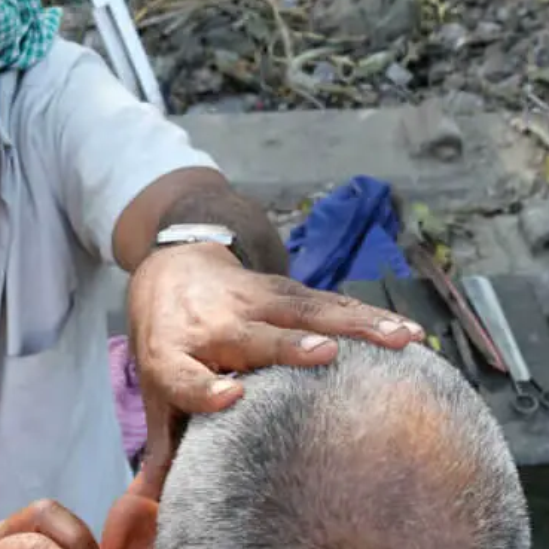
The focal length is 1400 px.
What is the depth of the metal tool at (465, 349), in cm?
287.9
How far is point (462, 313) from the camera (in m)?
2.917
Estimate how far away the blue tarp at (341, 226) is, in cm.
343.6
